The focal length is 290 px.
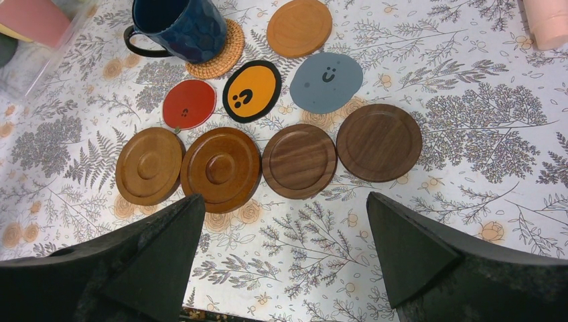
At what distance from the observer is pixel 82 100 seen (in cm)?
48.1

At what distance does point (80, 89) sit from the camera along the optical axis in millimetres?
490

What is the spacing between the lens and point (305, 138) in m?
0.342

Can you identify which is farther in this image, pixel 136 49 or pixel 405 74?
pixel 136 49

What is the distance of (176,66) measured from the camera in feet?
1.440

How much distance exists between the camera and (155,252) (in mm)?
96

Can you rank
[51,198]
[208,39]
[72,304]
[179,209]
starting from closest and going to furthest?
[72,304] → [179,209] → [208,39] → [51,198]

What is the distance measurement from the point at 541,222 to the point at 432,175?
0.099 meters

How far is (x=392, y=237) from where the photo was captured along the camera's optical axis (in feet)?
0.379

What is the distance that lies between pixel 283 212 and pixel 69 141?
38.3 centimetres

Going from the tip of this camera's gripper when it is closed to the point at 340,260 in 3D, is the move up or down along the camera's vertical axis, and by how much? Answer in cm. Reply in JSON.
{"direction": "down", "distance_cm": 8.2}

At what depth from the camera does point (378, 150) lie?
0.314 meters

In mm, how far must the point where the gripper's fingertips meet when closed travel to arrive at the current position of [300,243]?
182

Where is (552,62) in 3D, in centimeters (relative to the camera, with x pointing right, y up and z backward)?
(27.1, 10.4, -29.2)

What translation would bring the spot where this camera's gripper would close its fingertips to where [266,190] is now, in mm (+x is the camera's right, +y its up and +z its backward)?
(-23, -13, -196)

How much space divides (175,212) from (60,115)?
1.694ft

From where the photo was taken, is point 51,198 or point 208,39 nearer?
point 208,39

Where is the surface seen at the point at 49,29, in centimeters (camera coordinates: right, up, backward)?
(-41.3, 23.5, -49.9)

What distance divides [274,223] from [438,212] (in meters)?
0.172

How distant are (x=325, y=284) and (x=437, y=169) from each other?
166mm

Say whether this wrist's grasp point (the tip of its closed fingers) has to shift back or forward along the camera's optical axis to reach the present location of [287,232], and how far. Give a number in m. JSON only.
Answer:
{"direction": "forward", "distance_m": 0.176}

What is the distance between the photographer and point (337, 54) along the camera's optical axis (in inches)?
14.33

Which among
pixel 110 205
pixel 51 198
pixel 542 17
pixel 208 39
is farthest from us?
pixel 51 198

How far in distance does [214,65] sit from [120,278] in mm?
383

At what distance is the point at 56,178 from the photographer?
0.451 m

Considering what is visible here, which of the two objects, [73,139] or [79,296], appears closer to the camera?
[79,296]

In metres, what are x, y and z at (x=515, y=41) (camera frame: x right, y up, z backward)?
(0.245, 0.132, -0.308)
